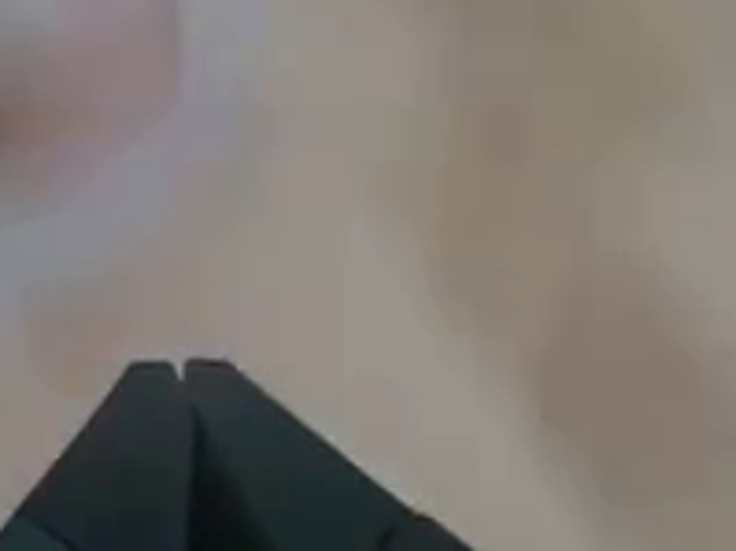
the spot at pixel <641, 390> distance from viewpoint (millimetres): 307
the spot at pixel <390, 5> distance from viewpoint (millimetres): 339
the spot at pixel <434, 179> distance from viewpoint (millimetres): 323
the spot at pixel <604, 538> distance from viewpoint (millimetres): 296
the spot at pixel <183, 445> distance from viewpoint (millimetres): 86
